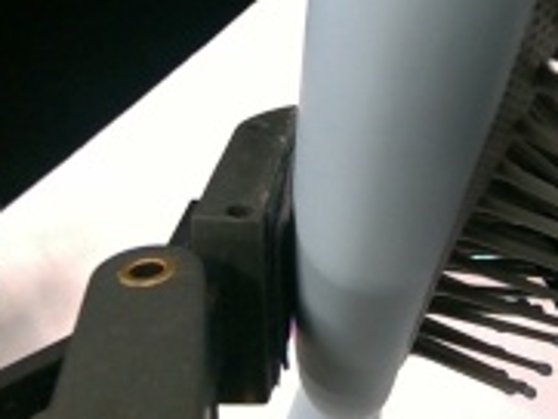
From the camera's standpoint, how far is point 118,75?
4.379ft

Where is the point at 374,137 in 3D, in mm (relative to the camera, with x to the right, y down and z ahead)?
(9, -7, 62)

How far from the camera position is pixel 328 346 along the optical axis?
3.39 inches

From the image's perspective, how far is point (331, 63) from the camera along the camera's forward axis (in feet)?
0.20

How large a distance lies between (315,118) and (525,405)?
268 millimetres

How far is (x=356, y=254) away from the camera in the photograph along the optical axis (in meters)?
0.07

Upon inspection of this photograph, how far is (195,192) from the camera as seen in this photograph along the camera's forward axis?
0.49 metres

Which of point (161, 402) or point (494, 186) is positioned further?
point (494, 186)

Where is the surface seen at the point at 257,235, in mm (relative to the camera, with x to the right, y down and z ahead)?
(-2, 3, 78)

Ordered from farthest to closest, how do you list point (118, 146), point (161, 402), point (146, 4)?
point (146, 4) → point (118, 146) → point (161, 402)

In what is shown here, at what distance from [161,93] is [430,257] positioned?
559 mm

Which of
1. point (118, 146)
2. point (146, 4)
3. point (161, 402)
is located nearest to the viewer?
point (161, 402)

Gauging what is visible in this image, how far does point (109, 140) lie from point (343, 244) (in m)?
0.54

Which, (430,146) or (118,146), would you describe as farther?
(118,146)

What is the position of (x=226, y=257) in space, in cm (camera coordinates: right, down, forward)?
(-0.6, 0.5, 7.9)

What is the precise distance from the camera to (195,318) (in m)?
0.07

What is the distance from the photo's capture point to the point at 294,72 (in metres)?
0.55

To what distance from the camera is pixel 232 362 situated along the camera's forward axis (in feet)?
0.28

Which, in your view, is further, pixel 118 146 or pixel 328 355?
pixel 118 146

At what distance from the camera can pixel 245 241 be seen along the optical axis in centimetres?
7.8

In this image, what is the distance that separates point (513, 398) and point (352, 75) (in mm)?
275

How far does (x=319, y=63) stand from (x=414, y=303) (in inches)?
1.27
